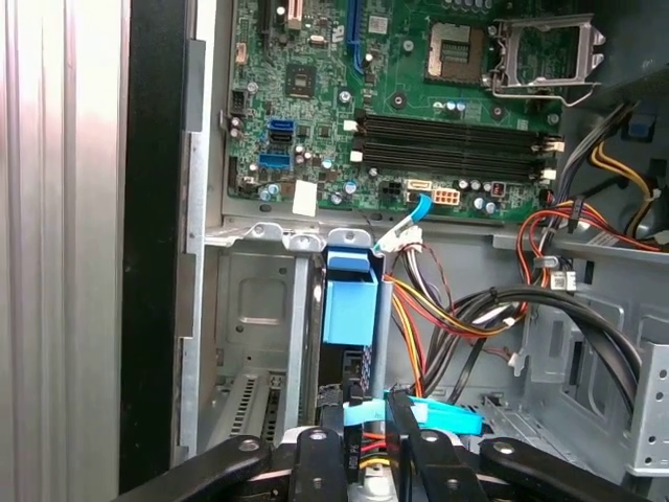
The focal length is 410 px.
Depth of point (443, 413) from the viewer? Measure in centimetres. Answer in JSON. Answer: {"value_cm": 18.3}
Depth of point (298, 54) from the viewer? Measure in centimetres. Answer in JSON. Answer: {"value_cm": 30.1}
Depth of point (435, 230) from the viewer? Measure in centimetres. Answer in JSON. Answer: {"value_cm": 33.1}
